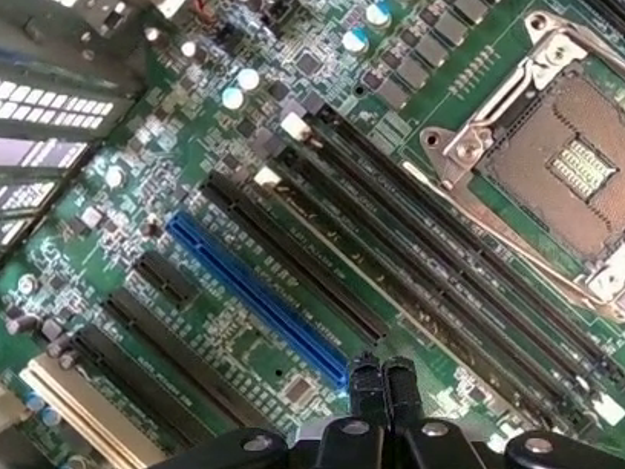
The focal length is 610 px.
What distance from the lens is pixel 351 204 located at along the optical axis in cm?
22.5

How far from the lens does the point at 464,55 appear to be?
0.708 feet

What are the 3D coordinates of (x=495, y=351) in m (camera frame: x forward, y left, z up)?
(0.222, -0.068, -0.043)

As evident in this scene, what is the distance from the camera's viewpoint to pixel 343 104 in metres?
0.224

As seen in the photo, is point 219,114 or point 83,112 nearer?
point 83,112

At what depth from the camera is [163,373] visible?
246 millimetres

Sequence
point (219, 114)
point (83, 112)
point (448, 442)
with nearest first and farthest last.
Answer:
1. point (448, 442)
2. point (83, 112)
3. point (219, 114)

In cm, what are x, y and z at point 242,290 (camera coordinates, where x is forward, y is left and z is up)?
(22.7, 2.6, -2.1)

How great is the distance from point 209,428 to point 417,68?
0.162 metres

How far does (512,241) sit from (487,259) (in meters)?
0.013

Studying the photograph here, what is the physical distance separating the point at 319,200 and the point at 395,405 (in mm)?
110

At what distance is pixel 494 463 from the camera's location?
0.107 meters

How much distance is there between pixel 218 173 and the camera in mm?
231

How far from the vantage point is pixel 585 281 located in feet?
0.710

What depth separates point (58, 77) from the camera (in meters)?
0.183

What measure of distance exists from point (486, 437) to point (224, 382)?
0.103 metres

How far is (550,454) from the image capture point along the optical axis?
3.99 inches

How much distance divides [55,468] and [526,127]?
0.233 m

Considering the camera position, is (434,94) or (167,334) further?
(167,334)

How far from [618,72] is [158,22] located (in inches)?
6.74

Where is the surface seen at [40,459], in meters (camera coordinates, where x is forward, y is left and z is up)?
(0.257, 0.113, -0.093)

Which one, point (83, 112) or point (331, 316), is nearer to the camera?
point (83, 112)

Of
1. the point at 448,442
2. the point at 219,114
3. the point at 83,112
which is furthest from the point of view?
the point at 219,114
